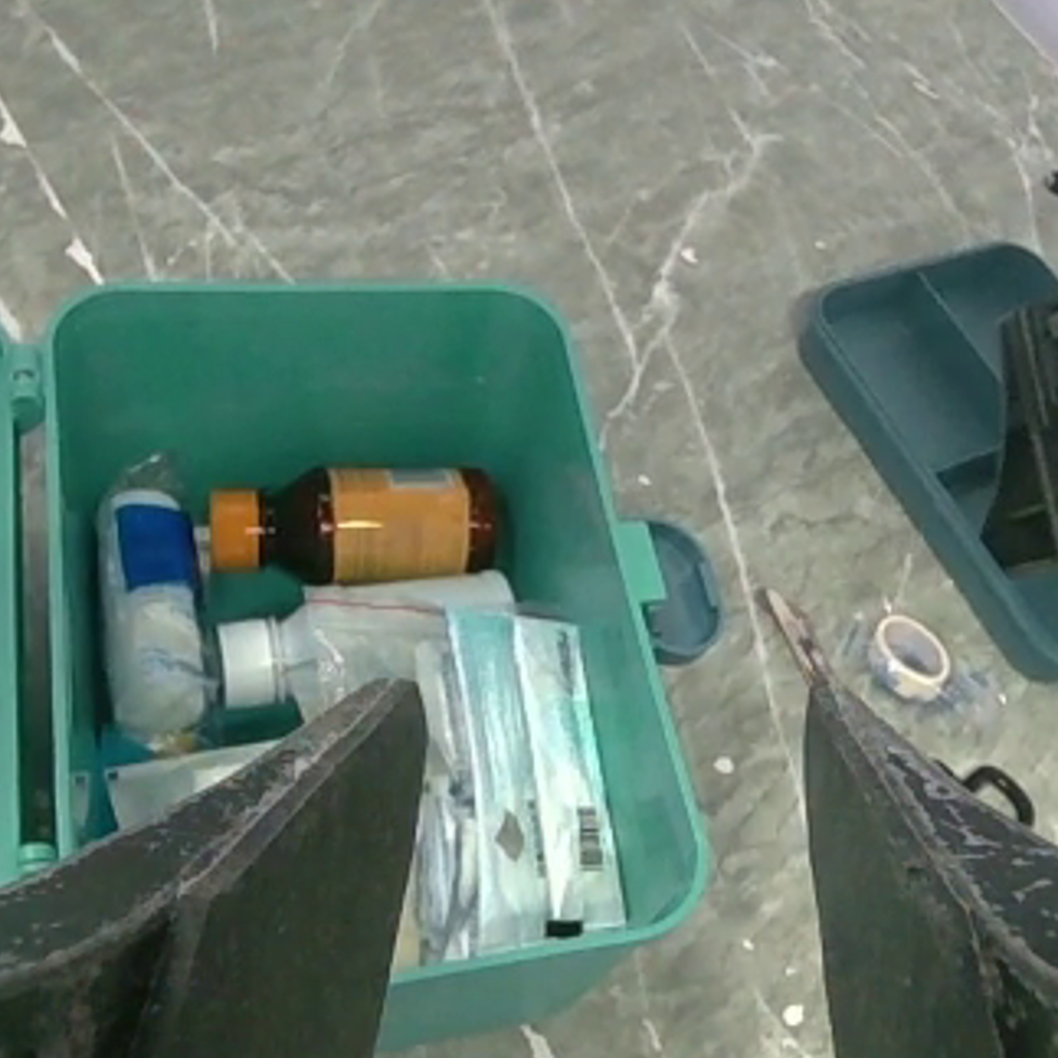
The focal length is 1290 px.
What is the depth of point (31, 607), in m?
0.34
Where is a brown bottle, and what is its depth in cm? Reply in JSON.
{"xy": [378, 522], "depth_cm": 45.3}
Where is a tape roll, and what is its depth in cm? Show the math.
Pixel: (915, 646)
Edges: (876, 628), (943, 695)
Size in pixels = sqrt((943 - 876)^2 + (695 - 628)^2) = 95 px
Actual size ≈ 3.9 cm
Depth = focal length * actual size / size in pixels = 1290 * 3.9 / 95 = 53.0 cm
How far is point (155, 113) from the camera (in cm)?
58.0
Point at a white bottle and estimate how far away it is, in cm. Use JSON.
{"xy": [152, 617], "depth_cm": 40.6}
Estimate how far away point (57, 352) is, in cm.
36.3
